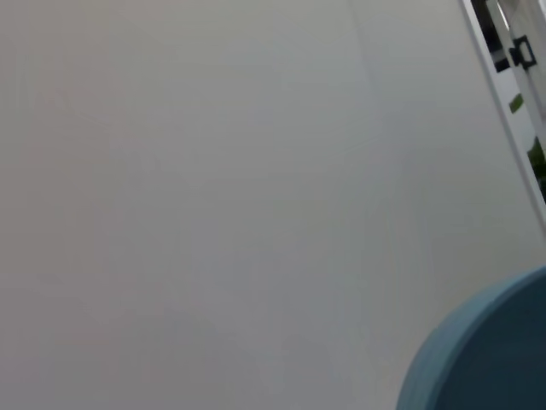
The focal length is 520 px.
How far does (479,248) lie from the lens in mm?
679

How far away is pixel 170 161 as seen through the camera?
17.72 inches

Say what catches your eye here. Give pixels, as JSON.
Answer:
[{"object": "blue bowl", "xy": [490, 355]}]

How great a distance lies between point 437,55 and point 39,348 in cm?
61.1

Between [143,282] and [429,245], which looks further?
[429,245]

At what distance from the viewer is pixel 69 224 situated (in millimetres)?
393

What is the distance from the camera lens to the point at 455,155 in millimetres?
693

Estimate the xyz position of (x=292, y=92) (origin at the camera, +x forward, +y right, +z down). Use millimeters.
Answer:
(547, 26, -121)

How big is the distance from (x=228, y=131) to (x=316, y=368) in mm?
239

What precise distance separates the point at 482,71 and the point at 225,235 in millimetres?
525

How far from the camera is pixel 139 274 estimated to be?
0.419 metres

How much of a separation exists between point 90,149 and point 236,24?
205 millimetres

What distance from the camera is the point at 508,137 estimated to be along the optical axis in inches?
30.45

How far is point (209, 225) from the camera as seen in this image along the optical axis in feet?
1.515

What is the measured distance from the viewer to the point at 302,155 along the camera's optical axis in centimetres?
53.8

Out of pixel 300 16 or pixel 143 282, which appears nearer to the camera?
pixel 143 282

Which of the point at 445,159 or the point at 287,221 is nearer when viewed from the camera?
the point at 287,221

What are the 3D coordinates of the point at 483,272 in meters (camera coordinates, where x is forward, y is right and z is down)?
(0.672, 0.277, 0.084)
